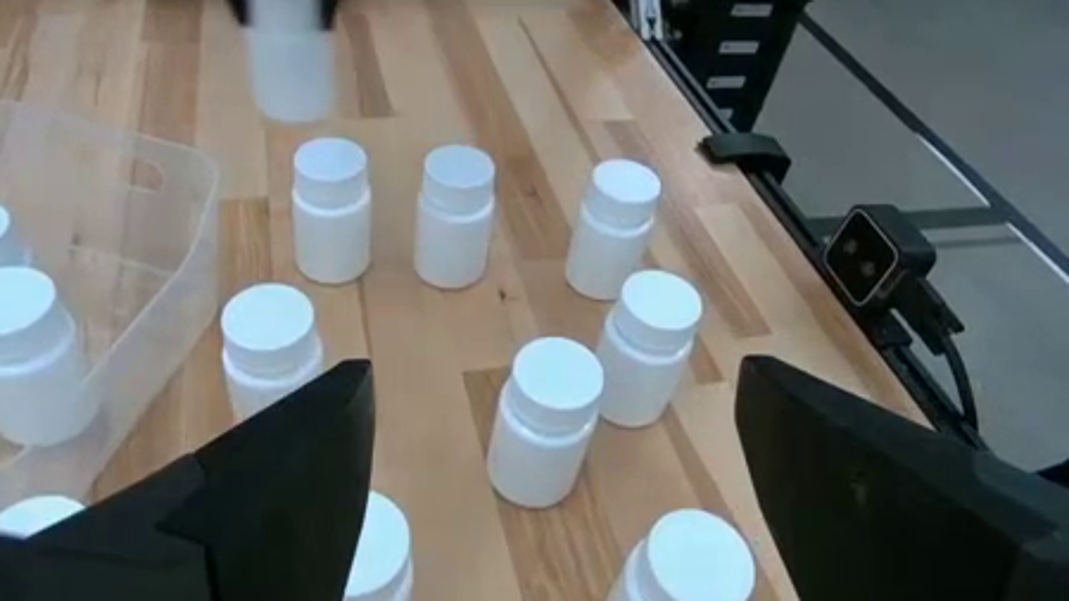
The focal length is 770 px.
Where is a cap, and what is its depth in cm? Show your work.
Position in the image: (554, 383)
Endpoints: (541, 431), (569, 340)
Apparent span = sqrt((569 - 541)^2 + (431 - 340)^2) = 95 px
Actual span ≈ 3.7 cm
Depth = focal length * actual span / apparent span = 770 * 3.7 / 95 = 30.0 cm
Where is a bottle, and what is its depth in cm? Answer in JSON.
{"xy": [682, 587], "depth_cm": 24.0}
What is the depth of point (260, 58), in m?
0.364
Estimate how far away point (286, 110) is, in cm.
38.3
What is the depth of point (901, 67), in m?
2.644
